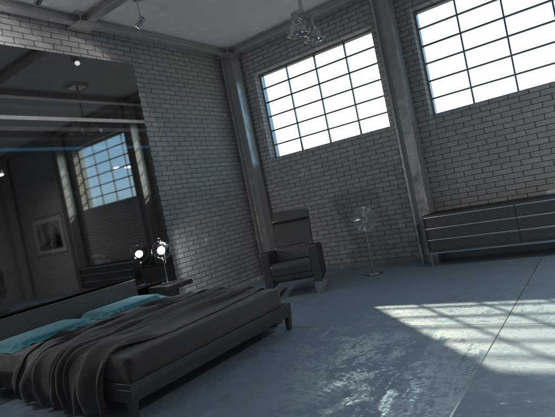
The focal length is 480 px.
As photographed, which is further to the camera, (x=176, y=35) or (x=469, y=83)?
(x=176, y=35)

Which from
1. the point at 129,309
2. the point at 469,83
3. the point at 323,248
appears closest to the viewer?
the point at 129,309

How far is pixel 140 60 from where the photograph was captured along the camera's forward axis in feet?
22.8

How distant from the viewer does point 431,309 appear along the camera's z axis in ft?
14.4

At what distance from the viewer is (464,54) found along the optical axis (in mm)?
6508

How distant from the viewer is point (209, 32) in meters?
7.35

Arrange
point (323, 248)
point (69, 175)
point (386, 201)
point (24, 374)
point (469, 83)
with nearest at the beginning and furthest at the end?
point (24, 374), point (69, 175), point (469, 83), point (386, 201), point (323, 248)

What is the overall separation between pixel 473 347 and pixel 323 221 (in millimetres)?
4684

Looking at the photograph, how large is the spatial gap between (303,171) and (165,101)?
2.46m

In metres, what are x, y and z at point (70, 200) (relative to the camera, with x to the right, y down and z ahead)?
(-2.40, -0.10, 5.56)

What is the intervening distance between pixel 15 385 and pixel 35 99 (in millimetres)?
3107

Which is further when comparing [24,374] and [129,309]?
[129,309]

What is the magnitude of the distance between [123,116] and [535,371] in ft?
18.0

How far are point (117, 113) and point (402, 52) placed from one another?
4006mm

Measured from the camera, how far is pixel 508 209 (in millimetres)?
5784

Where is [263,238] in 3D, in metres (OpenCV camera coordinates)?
(-0.25, 0.52, 8.34)

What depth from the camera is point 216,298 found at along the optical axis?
4.40 m

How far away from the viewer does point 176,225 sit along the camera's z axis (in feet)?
23.0

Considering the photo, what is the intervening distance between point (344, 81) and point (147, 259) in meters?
4.05

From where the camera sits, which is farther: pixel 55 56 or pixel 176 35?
pixel 176 35

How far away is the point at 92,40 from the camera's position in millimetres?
6328

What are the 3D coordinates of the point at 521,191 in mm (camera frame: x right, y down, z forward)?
(3125, -212, 6151)

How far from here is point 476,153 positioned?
640cm
